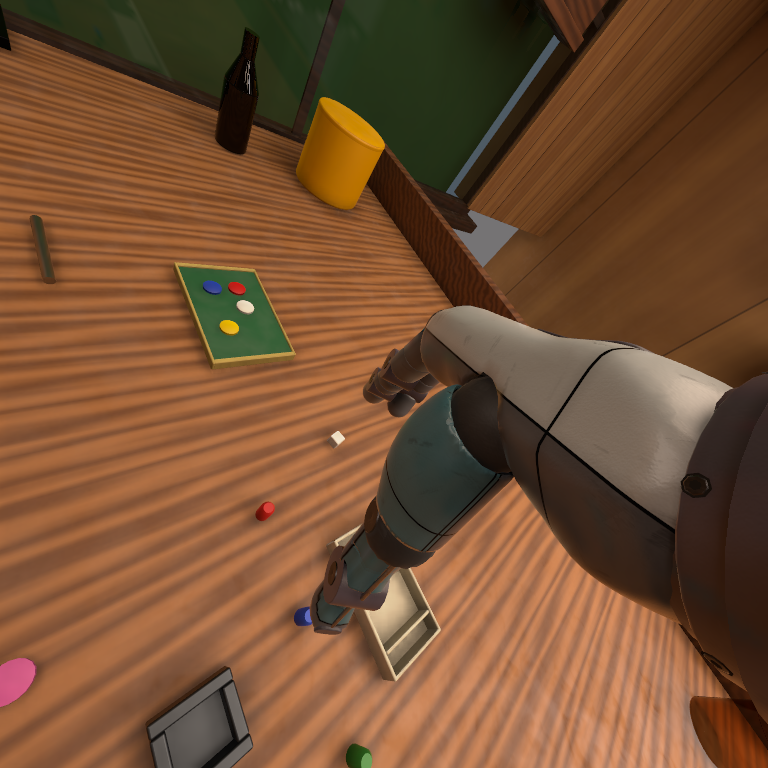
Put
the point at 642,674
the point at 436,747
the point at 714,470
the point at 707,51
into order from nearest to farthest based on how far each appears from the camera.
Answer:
the point at 714,470 → the point at 436,747 → the point at 642,674 → the point at 707,51

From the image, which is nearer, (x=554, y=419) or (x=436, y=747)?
(x=554, y=419)

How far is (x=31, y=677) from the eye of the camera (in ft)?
0.77

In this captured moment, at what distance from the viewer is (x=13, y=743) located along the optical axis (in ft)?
0.72

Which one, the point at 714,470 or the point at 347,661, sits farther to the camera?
the point at 347,661

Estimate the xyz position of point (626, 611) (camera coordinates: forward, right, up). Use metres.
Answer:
(0.618, 0.463, -0.434)

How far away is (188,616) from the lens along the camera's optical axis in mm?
298

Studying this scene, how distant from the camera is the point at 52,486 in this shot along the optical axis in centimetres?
29.8

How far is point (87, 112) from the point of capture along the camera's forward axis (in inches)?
23.22

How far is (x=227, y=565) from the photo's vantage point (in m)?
0.33

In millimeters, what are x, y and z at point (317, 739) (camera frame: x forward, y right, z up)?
(299, -61, -328)

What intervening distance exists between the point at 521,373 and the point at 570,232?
2716 mm

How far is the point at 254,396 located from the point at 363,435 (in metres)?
0.17

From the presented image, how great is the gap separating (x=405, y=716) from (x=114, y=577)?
32.3 cm

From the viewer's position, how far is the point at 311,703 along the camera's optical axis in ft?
1.02

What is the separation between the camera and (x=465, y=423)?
9.5 centimetres

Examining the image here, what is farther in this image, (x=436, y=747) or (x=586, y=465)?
(x=436, y=747)

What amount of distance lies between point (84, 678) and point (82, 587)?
6.5 cm

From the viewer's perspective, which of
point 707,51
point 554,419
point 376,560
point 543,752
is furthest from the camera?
point 707,51

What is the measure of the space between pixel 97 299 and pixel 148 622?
1.239 feet

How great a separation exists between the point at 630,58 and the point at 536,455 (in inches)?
85.63

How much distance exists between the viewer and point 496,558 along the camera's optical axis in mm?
523

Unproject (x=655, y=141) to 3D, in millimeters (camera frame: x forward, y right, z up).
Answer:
(1878, 1574, 1406)
